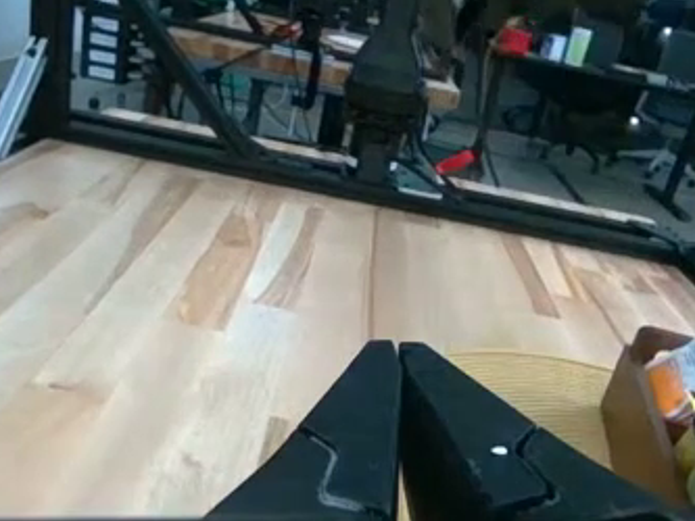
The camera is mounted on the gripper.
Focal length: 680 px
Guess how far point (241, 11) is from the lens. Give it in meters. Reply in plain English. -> Point (241, 11) is at a depth of 1.679 meters.
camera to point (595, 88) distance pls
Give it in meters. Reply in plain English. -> The estimated depth of point (595, 88) from the camera is 3.466 meters.
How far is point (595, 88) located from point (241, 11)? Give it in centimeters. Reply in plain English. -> distance from point (595, 88) to point (241, 11) is roughly 237.1 centimeters
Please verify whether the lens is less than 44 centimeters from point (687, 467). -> yes
